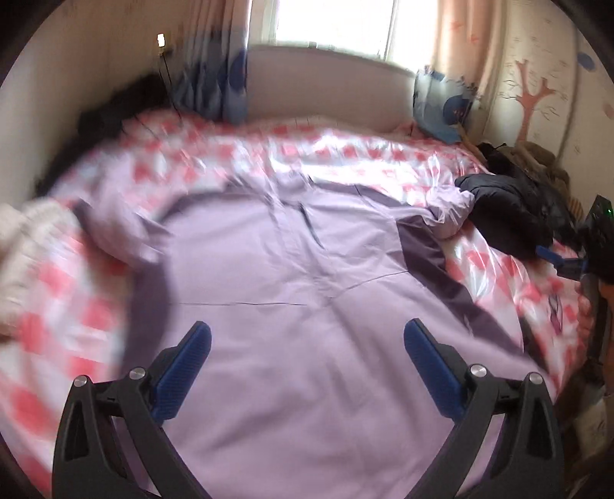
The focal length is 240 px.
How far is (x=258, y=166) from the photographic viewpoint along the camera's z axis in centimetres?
66.4

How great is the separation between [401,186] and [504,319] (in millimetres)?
505

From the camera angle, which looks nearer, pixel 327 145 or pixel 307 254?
pixel 307 254

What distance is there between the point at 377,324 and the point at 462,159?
97.1cm

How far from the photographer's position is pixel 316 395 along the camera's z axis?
0.223 m

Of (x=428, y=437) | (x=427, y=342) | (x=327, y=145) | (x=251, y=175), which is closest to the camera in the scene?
(x=427, y=342)

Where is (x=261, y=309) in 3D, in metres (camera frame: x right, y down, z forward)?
(-0.062, 0.070, 0.304)

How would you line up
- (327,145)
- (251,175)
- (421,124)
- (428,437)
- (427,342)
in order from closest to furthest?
1. (427,342)
2. (428,437)
3. (251,175)
4. (327,145)
5. (421,124)

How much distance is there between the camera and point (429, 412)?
0.199m

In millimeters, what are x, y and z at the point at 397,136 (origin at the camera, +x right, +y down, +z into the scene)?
(462, -625, 1055)

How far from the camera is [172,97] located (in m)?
0.676

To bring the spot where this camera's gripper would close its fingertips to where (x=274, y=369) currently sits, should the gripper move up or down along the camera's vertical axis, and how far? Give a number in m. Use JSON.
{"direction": "down", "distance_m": 0.091}

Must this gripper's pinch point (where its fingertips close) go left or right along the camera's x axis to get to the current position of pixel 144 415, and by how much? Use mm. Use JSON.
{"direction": "left", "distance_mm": 47}

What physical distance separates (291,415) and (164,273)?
0.274 meters

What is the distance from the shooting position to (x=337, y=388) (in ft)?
0.756

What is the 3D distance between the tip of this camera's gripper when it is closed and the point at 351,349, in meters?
0.169

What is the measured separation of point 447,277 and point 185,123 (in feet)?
3.036

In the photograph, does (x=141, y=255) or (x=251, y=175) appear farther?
(x=251, y=175)

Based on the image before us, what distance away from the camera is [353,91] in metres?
0.945

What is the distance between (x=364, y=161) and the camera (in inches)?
30.47

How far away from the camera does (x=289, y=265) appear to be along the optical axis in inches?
14.76

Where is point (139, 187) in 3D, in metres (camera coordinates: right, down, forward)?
(-0.465, -0.191, 0.510)

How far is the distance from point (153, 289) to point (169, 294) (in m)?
0.031

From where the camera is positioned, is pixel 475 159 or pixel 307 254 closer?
pixel 307 254

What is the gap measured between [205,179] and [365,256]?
0.475 meters

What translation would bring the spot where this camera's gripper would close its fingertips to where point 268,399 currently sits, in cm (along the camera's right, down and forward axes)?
(-4.2, 11.5, 8.2)

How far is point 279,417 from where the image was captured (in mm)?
199
